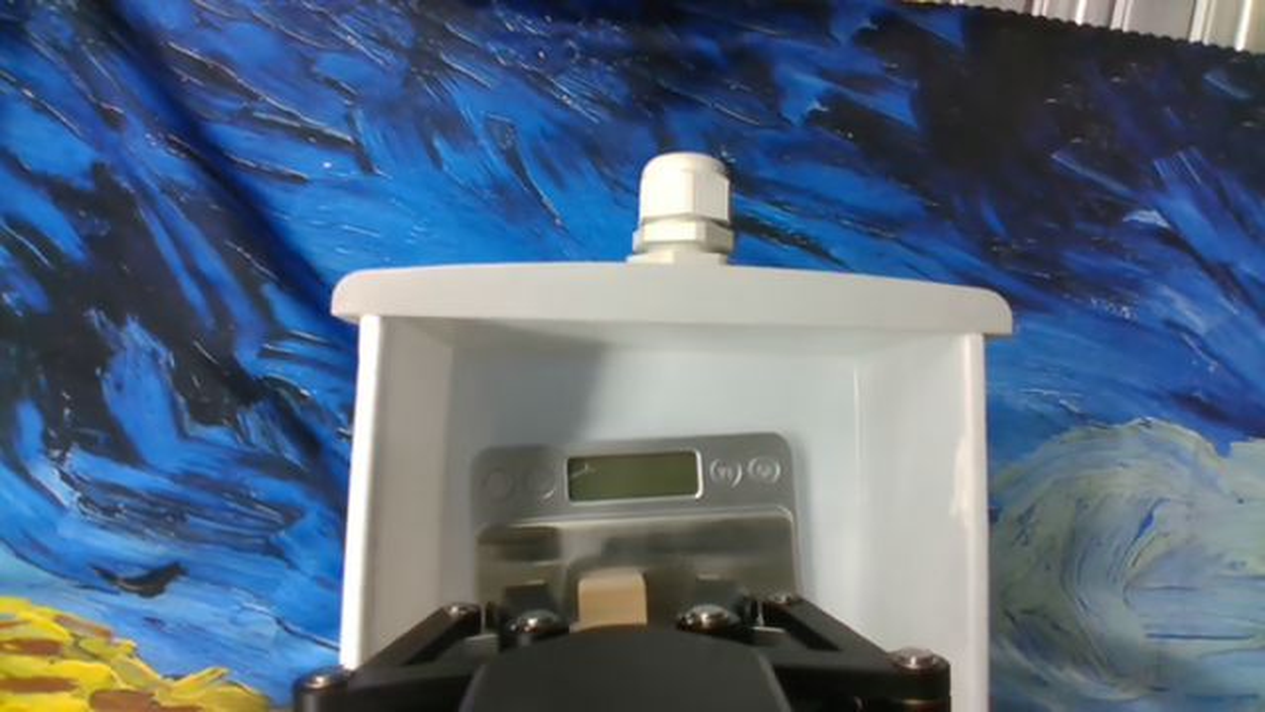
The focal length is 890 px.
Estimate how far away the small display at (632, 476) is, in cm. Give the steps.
True span ≈ 4.2 cm
Edge pixels: (567, 480), (697, 473)
Span in the image = √((697 - 567)² + (480 - 473)²) = 130 px
Distance from the camera = focal length × true span / span in the image = 890 × 4.2 / 130 = 28.8 cm
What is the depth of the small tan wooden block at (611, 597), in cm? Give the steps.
True span ≈ 2.0 cm
Edge pixels: (577, 600), (644, 596)
Span in the image = √((644 - 577)² + (600 - 596)²) = 67 px
Distance from the camera = focal length × true span / span in the image = 890 × 2.0 / 67 = 26.6 cm
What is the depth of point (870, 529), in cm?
28.6
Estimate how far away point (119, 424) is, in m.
0.395
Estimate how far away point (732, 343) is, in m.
0.277
